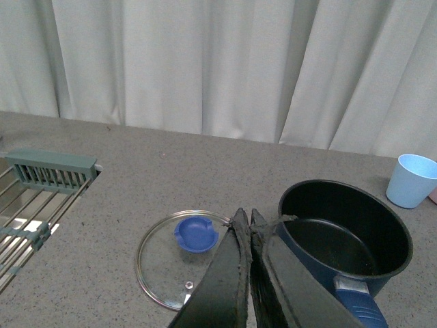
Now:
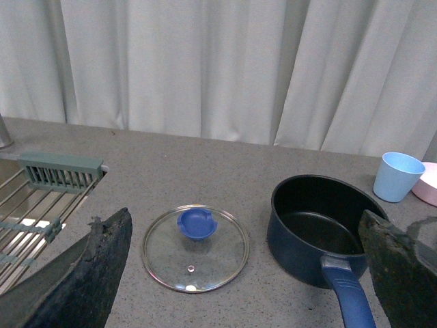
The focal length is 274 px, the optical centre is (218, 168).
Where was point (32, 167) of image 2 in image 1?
[21, 166]
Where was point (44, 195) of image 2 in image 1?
[35, 195]
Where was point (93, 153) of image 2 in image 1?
[86, 151]
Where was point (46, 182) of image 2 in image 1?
[37, 181]
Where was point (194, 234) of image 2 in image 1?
[193, 246]
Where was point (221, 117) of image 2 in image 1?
[223, 113]
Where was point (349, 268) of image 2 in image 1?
[367, 291]
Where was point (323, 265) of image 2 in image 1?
[338, 287]
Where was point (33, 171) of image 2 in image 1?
[23, 170]
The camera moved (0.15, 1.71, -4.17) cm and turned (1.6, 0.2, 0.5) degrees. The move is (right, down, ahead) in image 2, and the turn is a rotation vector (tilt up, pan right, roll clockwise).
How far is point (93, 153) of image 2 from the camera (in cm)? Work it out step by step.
Match in image 1: (86, 151)
Lens distortion: small
Without the rotation = (86, 151) rotated by (-1.6, -0.2, -0.5) degrees = (85, 160)
Shift in x = 85 - 93 = -8 px, too small to triangulate
Depth ~ 65.5 cm
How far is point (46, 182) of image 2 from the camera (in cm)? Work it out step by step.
Match in image 1: (37, 181)
Lens distortion: small
Without the rotation = (37, 181) rotated by (-1.6, -0.2, -0.5) degrees = (35, 190)
Shift in x = 35 - 46 = -11 px
Pixels from centre = 35 - 218 = -183 px
Depth = (focal length * move right - pixels from centre * move ahead) / shift = (274 * 0.15 - (-183) * (-4.17)) / (-11) = (41.1 - 763.11) / (-11) = -722.01 / (-11) = 65.6 cm
